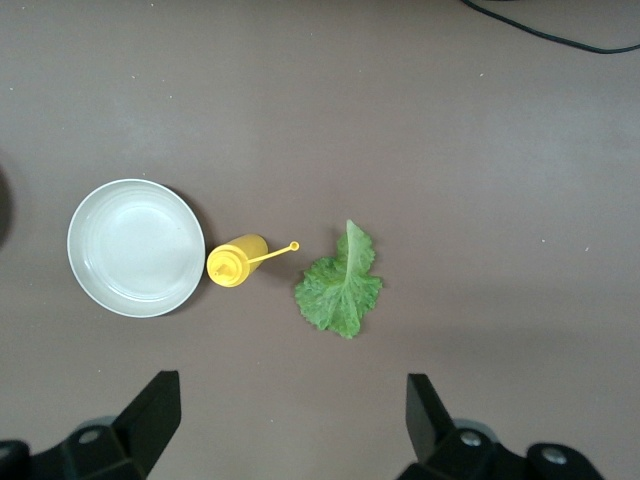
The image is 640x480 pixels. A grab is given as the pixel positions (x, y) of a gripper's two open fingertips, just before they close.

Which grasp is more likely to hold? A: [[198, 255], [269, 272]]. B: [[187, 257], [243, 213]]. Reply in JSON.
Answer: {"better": "A", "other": "slips"}

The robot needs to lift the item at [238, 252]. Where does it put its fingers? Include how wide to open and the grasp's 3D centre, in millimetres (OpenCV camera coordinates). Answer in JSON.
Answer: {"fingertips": [[197, 258], [272, 265]], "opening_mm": 86, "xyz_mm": [-100, 23, 442]}

